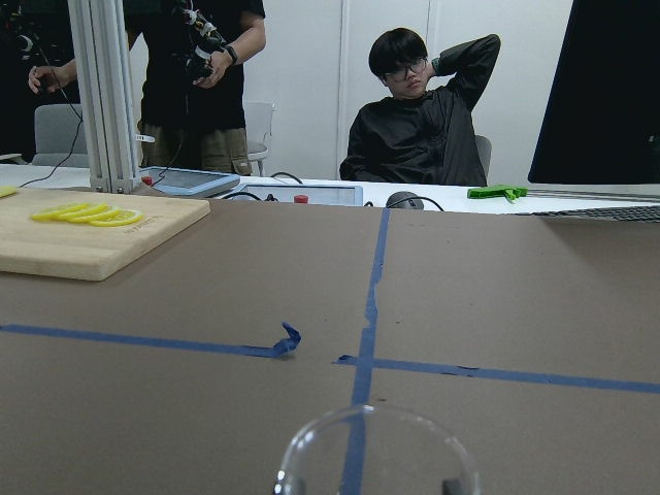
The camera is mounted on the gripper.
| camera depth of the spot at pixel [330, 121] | 254.5 cm |
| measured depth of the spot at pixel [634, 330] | 36.0 cm |
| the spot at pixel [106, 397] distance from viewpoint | 26.9 cm |
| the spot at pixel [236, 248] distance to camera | 51.3 cm |
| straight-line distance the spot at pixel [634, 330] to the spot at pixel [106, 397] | 36.9 cm |
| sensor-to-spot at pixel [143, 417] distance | 25.5 cm |
